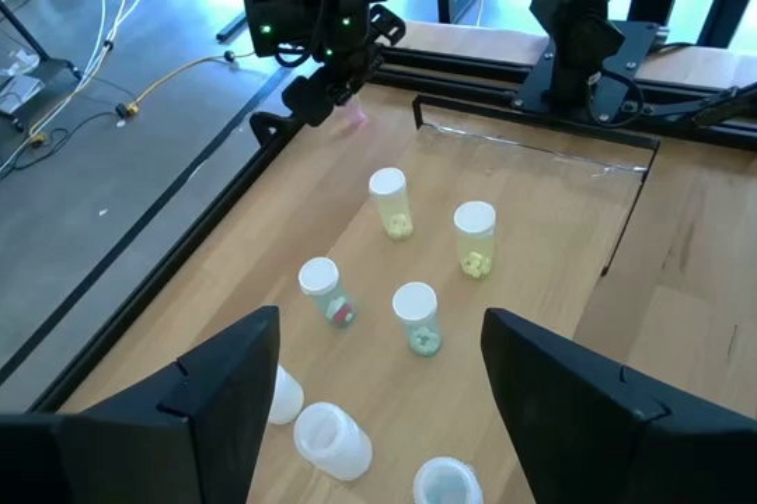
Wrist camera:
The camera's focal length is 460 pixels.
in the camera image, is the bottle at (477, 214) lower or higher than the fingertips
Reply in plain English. In the camera image, the bottle at (477, 214) appears higher than the fingertips.
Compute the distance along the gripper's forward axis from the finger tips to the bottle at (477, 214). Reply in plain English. That'd be 19.0 cm.
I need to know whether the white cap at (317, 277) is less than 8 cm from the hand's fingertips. No
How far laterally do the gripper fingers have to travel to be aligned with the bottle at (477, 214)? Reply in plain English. Maybe 7.9 cm right.
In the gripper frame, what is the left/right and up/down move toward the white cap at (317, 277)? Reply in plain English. It's 2.5 cm left and 6.1 cm down.
